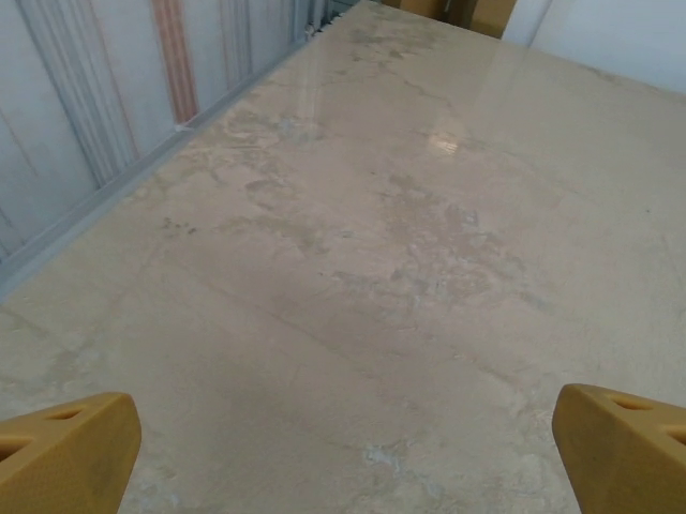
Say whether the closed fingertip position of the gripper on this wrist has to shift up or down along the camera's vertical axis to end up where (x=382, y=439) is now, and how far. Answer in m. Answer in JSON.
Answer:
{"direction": "down", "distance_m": 0.055}

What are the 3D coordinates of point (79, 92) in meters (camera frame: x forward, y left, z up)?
(0.296, 0.185, 0.116)

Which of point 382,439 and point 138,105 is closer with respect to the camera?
point 382,439

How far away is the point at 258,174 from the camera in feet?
1.017

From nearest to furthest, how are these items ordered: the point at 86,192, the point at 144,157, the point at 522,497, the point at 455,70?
the point at 522,497, the point at 86,192, the point at 144,157, the point at 455,70

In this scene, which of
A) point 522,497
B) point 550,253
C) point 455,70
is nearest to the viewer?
point 522,497

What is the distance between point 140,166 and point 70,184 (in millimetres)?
61

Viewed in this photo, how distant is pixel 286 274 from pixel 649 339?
228 millimetres

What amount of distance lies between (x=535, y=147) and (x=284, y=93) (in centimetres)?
23.5

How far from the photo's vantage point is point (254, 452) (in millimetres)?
189

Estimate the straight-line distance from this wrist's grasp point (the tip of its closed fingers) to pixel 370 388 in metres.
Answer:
0.128

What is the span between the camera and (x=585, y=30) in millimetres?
512

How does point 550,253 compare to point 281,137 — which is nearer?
point 550,253

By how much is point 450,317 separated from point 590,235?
147 millimetres

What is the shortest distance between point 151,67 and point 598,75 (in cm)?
49.5

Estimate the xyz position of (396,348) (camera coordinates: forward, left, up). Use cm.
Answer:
(23.2, -3.2, -5.2)

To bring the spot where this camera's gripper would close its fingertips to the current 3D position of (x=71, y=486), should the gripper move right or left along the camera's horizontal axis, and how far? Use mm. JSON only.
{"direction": "left", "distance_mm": 48}

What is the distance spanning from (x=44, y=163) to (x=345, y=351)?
250 millimetres

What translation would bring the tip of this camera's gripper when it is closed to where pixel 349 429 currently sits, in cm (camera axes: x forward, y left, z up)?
(10.7, -0.5, -5.0)

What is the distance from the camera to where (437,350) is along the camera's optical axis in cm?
23.4

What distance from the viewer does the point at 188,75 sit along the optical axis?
39.2 centimetres

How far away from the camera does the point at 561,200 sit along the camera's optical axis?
33.4 cm

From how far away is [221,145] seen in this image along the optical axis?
0.326 m

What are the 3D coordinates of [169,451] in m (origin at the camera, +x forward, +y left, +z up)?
(0.185, 0.076, -0.088)

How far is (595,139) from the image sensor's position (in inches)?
15.76

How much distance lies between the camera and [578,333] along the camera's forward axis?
253mm

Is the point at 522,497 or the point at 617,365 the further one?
the point at 617,365
